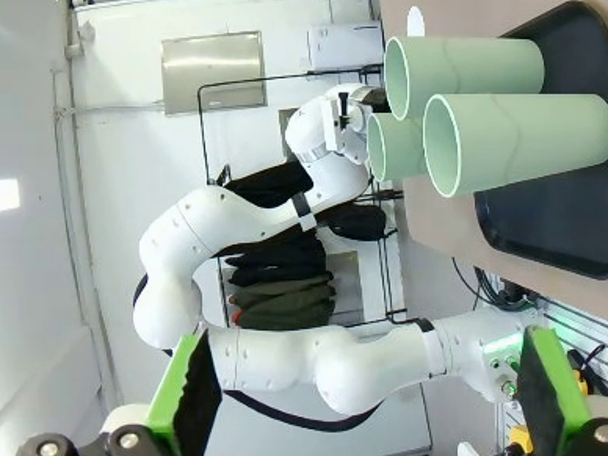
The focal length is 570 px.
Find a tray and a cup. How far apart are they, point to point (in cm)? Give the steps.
Tray: pixel (571, 220), depth ~ 56.9 cm
Cup: pixel (486, 141), depth ~ 43.4 cm
Gap across the image ~ 14.3 cm
Depth gap = 56.9 - 43.4 = 13.5 cm
Distance = sqrt(gap across the image**2 + depth gap**2) = sqrt(14.3**2 + 13.5**2) = 19.7 cm
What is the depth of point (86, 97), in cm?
390.3
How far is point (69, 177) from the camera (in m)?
3.675
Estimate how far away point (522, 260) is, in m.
0.690
